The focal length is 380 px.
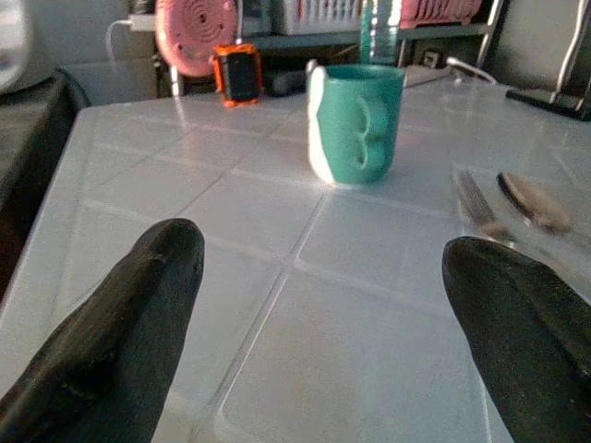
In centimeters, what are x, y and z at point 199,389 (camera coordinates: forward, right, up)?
(16.5, -4.4, -7.4)

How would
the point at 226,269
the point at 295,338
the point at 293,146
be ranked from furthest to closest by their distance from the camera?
the point at 293,146 → the point at 226,269 → the point at 295,338

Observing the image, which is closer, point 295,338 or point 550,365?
point 550,365

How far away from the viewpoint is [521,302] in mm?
69

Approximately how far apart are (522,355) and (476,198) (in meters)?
0.268

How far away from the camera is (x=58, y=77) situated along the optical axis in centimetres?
77.8

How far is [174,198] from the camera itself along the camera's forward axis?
12.76 inches

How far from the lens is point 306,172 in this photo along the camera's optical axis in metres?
0.363

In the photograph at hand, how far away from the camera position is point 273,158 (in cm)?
39.6

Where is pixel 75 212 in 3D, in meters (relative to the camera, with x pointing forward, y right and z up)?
(0.309, -0.184, 0.008)

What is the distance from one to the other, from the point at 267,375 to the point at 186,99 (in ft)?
1.872

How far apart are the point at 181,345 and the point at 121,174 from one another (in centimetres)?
33.0

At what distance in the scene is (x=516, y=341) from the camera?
7.0 centimetres

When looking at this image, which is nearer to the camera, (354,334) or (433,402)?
(433,402)

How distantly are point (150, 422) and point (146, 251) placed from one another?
33mm

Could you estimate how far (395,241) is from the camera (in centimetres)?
26.2

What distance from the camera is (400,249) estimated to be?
0.253 m

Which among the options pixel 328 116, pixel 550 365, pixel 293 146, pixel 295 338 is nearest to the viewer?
pixel 550 365

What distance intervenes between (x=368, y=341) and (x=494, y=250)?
0.115 meters

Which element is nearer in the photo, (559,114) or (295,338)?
(295,338)

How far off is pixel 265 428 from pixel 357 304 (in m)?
0.085

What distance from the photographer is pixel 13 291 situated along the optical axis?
0.745 ft

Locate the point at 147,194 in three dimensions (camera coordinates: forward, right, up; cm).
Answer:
(33.3, -13.4, 2.5)
